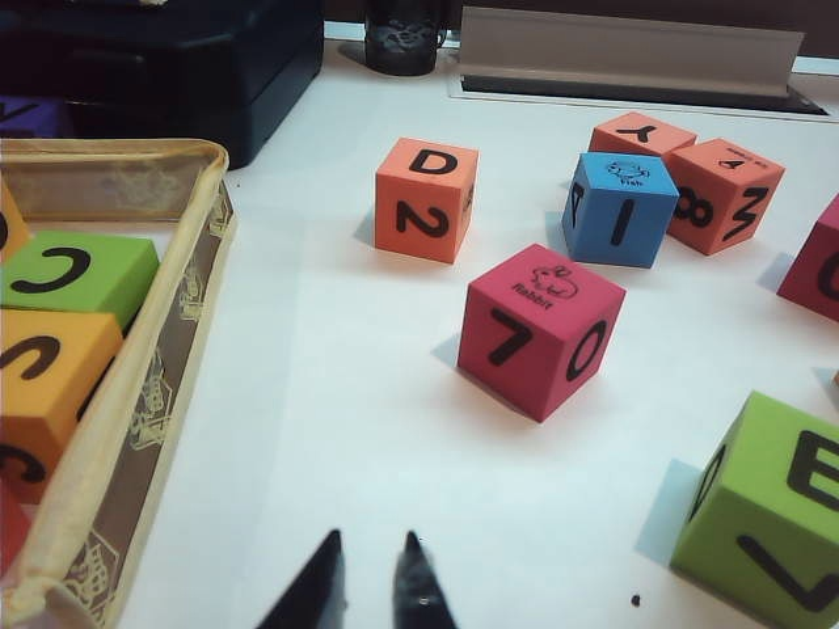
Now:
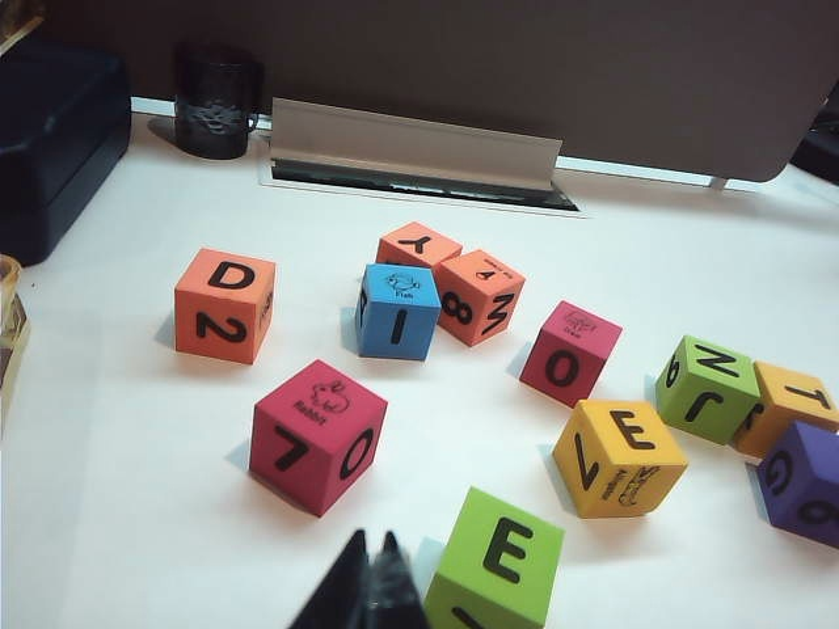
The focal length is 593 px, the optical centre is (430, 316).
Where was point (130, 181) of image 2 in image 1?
[324, 98]
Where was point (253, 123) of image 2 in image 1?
[441, 40]
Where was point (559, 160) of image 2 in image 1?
[797, 62]
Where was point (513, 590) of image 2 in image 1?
[834, 519]
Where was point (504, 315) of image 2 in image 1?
[752, 217]
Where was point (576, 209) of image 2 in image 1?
[825, 113]
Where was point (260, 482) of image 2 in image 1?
[470, 380]
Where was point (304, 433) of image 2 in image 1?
[528, 316]
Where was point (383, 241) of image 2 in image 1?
[597, 131]
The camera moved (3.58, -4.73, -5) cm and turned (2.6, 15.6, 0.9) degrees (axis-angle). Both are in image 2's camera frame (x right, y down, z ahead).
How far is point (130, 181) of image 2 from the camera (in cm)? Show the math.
Match in image 1: (324, 98)
Lens distortion: small
With the camera's turn undone = (324, 98) rotated by (-2.6, -15.6, -0.9) degrees = (144, 113)
Parallax in y = 113 - 181 = -68 px
Pixels from centre = 113 - 316 = -203 px
Depth = (focal length * move down - pixels from centre * move ahead) / parallax = (593 * (-4.73) - (-203) * (-5)) / (-68) = (-2804.89 - 1015) / (-68) = -3819.89 / (-68) = 56.2 cm
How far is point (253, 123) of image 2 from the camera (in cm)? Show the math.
Match in image 1: (441, 40)
Lens distortion: small
With the camera's turn undone = (441, 40) rotated by (-2.6, -15.6, -0.9) degrees = (273, 65)
Parallax in y = 65 - 123 = -58 px
Pixels from centre = 65 - 316 = -251 px
Depth = (focal length * move down - pixels from centre * move ahead) / parallax = (593 * (-4.73) - (-251) * (-5)) / (-58) = (-2804.89 - 1255) / (-58) = -4059.89 / (-58) = 70.0 cm
